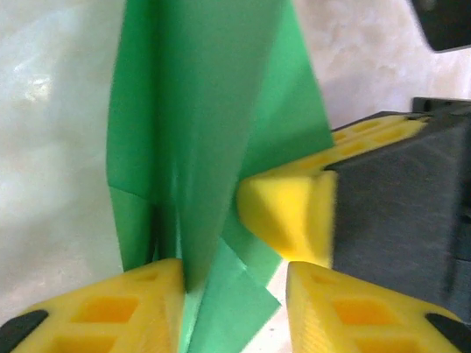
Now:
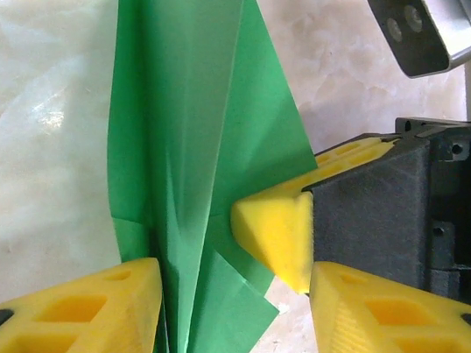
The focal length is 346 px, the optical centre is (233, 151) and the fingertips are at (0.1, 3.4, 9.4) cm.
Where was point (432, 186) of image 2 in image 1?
[467, 169]
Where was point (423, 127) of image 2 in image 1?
[450, 106]
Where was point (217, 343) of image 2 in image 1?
[214, 334]
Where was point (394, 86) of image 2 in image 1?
[403, 66]
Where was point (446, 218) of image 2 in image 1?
out of view
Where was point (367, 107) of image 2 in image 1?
[375, 86]
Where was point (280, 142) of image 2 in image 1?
[295, 116]
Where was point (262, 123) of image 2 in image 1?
[276, 95]
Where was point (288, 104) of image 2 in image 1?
[305, 76]
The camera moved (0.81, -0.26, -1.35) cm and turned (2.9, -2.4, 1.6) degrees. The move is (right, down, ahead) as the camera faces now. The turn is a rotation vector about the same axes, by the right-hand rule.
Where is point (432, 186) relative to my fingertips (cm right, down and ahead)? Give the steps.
In image 1: (467, 169)
Lens distortion: small
With the camera's turn undone = (467, 169) rotated by (-2.9, 2.4, -1.6) degrees = (490, 180)
Disparity in x = 490 − 432 = 58 px
Pixels from centre = 490 − 233 = 257 px
Depth = (focal length × move right − pixels from centre × move ahead) / disparity = (346 × 0.81 − 257 × (-1.35)) / 58 = (280.26 − (-346.95)) / 58 = 627.21 / 58 = 10.8 cm
Right of the camera = (x − centre x) × depth / focal length = (432 − 233) × 10.8 / 346 = 6.2 cm
Down from the camera = (y − centre y) × depth / focal length = (186 − 151) × 10.8 / 346 = 1.1 cm
Offset = (right, down, depth) − fingertips = (6.2, 1.1, 10.8) − (0.1, 3.4, 9.4) = (6.1, -2.3, 1.4) cm
Would closing now pinch that exact spot? no
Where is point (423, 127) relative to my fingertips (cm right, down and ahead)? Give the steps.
In image 1: (450, 106)
Lens distortion: small
With the camera's turn undone = (450, 106) rotated by (-2.9, 2.4, -1.6) degrees = (468, 116)
Disparity in x = 468 − 423 = 45 px
Pixels from centre = 468 − 233 = 235 px
Depth = (focal length × move right − pixels from centre × move ahead) / disparity = (346 × 0.81 − 235 × (-1.35)) / 45 = (280.26 − (-317.25)) / 45 = 597.51 / 45 = 13.3 cm
Right of the camera = (x − centre x) × depth / focal length = (423 − 233) × 13.3 / 346 = 7.3 cm
Down from the camera = (y − centre y) × depth / focal length = (127 − 151) × 13.3 / 346 = -0.9 cm
Offset = (right, down, depth) − fingertips = (7.3, -0.9, 13.3) − (0.1, 3.4, 9.4) = (7.2, -4.3, 3.9) cm
Would closing now pinch that exact spot? no
